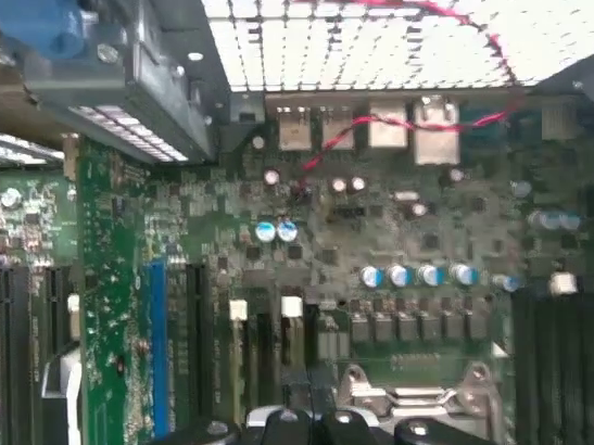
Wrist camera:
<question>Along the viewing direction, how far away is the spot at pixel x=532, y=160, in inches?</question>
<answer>Approx. 7.8 in.</answer>
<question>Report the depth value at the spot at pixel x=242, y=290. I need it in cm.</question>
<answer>Approx. 18.9 cm.</answer>
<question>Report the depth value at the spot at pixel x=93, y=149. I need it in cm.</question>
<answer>Approx. 12.7 cm.</answer>
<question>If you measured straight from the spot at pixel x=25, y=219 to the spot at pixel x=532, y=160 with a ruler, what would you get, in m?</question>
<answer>Approx. 0.231 m.</answer>
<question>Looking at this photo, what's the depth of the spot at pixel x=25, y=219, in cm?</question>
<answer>Approx. 18.8 cm.</answer>
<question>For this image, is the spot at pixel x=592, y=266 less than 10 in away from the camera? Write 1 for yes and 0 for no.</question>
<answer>1</answer>
